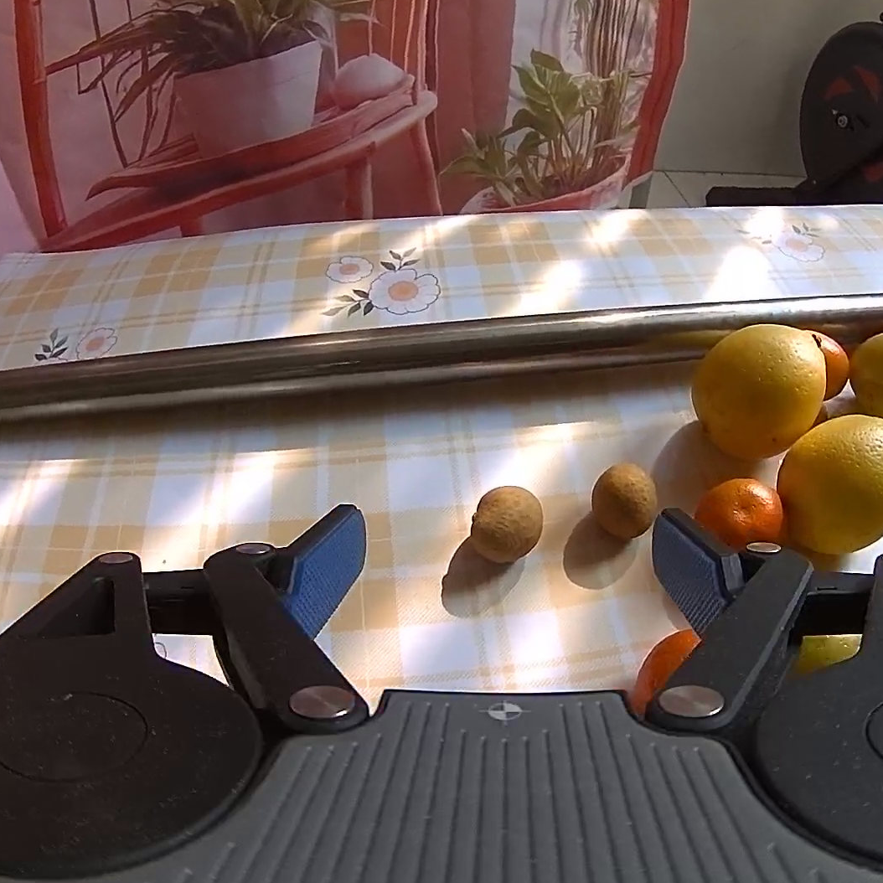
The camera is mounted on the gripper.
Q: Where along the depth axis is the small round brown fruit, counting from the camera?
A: That's 21.4 centimeters.
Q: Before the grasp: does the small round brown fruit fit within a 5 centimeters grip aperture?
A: Yes.
